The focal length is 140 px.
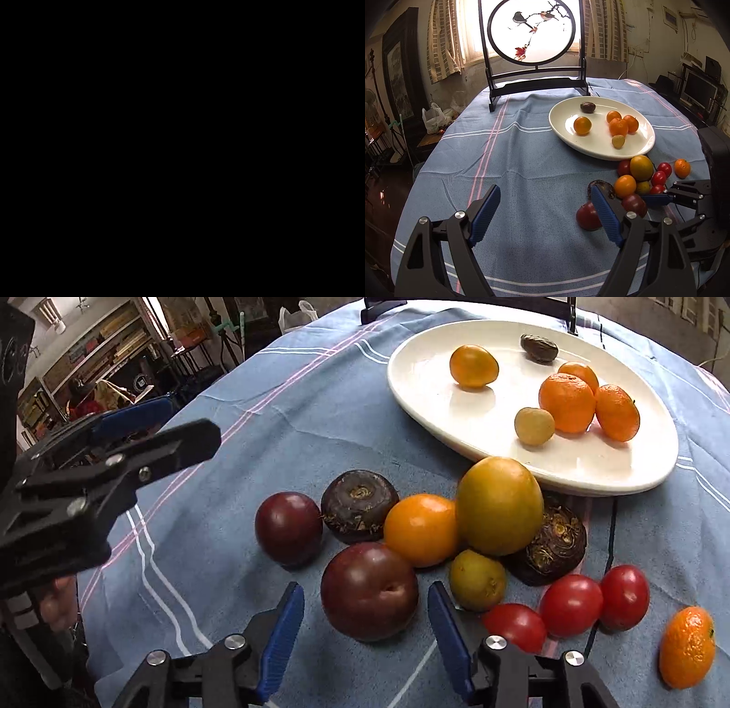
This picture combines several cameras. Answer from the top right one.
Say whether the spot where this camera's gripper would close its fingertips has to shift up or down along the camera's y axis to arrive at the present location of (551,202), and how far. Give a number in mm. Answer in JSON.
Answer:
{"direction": "down", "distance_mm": 40}

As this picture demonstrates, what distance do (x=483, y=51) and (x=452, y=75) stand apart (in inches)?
31.00

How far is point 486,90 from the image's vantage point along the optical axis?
1.977 feet

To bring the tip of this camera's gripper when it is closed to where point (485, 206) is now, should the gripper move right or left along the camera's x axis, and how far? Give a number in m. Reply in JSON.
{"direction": "left", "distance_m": 0.041}

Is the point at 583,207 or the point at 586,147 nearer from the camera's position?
the point at 583,207

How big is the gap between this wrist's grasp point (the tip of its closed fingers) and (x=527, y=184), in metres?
0.09

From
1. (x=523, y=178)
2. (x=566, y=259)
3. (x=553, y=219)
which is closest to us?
(x=566, y=259)

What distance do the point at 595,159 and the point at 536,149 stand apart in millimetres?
115

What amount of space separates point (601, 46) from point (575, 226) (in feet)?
3.62

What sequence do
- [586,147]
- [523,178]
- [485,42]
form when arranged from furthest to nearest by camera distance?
[485,42] > [586,147] > [523,178]

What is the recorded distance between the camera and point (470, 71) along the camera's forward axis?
97.7 cm

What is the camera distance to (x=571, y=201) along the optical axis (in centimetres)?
19.1

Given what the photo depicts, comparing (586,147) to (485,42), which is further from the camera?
(485,42)

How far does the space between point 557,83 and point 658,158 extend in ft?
1.35

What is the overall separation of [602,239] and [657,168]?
17.7cm

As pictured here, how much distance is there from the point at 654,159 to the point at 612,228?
0.825 ft

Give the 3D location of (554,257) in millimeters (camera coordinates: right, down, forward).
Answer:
(10, 128, 130)

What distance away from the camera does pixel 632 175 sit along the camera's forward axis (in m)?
0.18

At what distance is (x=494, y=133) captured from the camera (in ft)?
1.08

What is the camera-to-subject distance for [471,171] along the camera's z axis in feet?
0.79

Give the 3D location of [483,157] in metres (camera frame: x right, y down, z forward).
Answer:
(-0.126, 0.015, 0.268)

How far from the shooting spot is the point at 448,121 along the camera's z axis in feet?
3.12

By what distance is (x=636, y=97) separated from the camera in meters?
0.48

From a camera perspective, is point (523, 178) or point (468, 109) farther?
point (468, 109)

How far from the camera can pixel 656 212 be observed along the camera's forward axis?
5.98 inches

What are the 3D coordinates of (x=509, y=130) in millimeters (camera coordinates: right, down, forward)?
(-83, -43, 311)

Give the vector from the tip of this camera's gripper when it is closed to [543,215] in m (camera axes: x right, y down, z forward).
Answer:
(-0.003, 0.054, 0.046)
